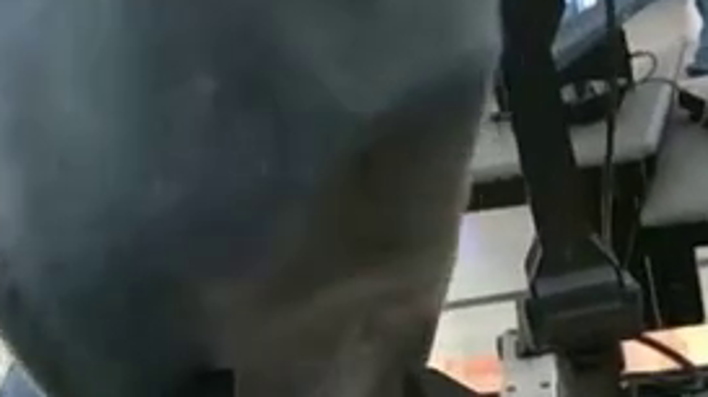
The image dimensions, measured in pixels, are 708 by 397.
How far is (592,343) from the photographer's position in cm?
70.5

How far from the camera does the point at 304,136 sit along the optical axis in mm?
89

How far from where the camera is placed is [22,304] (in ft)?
0.289

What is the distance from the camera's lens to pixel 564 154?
2.162 feet

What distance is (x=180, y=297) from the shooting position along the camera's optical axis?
0.296ft

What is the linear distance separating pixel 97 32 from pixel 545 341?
65.3 cm

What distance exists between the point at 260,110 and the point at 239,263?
1.7cm

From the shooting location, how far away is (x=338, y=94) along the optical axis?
0.089 meters

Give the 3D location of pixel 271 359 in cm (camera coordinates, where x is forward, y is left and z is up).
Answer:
(9.8, 1.0, -1.9)

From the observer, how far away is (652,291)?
1.068 metres

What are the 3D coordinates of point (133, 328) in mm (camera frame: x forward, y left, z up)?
(90, 24, -14)

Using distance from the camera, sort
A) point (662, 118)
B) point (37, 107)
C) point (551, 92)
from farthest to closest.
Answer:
point (662, 118) > point (551, 92) > point (37, 107)

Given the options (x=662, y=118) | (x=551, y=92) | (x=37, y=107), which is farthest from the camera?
(x=662, y=118)

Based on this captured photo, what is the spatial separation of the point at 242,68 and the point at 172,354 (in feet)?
0.107

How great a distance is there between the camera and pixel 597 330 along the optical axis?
688 millimetres

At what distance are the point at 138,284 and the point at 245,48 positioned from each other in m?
0.027

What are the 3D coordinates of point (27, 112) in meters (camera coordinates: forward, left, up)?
(0.086, 0.034, 0.009)

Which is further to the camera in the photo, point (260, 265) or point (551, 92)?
point (551, 92)

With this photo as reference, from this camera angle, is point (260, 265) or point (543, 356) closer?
point (260, 265)

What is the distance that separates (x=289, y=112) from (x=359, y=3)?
0.044 feet

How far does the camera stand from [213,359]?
0.312 ft

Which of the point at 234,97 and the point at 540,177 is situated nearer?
the point at 234,97

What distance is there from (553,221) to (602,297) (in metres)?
0.070
